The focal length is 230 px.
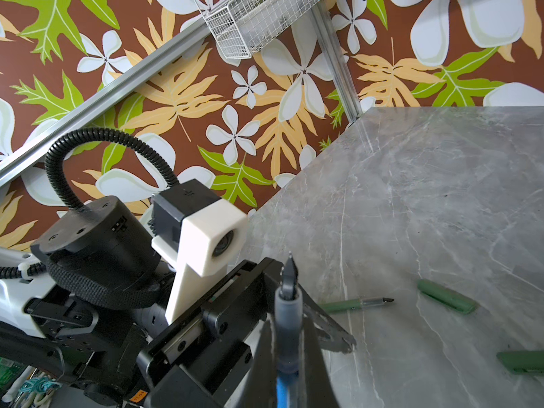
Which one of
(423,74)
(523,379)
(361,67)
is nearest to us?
(523,379)

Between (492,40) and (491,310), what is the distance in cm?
41.4

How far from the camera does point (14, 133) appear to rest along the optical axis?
0.467 m

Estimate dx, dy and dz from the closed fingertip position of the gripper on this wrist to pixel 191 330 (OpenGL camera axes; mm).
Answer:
(-56, -27, -59)

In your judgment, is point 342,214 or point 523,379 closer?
point 523,379

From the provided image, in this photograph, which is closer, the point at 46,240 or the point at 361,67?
the point at 46,240

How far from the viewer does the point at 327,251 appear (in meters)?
0.419

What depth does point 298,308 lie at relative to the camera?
0.082 metres

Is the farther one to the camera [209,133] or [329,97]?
[329,97]

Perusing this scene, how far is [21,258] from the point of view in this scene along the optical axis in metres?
0.237

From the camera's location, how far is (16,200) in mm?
498

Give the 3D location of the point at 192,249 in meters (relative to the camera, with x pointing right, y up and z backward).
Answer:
(-0.040, -0.022, -0.119)

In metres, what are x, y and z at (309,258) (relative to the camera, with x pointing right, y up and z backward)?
(0.072, -0.097, -0.432)

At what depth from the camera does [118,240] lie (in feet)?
0.570

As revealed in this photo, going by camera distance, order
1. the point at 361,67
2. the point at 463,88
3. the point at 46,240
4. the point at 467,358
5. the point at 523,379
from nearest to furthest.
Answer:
the point at 46,240 < the point at 523,379 < the point at 467,358 < the point at 463,88 < the point at 361,67

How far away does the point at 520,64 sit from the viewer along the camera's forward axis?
0.359m

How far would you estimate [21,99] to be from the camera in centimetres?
45.6

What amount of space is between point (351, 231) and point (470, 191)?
0.620 ft

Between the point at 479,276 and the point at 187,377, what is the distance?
323mm

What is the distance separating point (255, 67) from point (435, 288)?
601mm

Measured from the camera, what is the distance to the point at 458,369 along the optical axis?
223 millimetres

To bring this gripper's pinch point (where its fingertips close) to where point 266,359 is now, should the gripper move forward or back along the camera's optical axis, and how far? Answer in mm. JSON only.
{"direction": "back", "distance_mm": 23}

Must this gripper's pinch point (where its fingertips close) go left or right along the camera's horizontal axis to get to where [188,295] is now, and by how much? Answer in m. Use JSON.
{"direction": "left", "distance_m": 0.057}

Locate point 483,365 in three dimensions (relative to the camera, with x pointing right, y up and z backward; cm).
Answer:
(20.7, -14.7, -21.5)

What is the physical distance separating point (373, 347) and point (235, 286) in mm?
212

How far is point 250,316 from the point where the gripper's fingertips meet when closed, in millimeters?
97

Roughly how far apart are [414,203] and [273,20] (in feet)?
1.346
